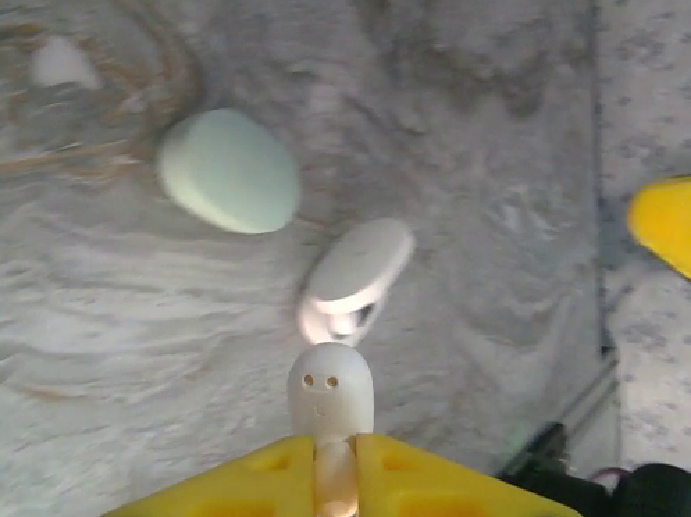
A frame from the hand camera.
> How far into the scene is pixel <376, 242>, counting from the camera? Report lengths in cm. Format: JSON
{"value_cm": 25.4}
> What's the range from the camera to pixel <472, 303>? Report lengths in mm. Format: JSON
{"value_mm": 409}
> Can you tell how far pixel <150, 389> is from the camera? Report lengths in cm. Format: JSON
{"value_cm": 21.1}
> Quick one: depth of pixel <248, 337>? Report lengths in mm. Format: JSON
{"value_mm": 248}
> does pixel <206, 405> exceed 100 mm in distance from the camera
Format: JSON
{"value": true}
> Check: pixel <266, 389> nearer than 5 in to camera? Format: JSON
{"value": false}
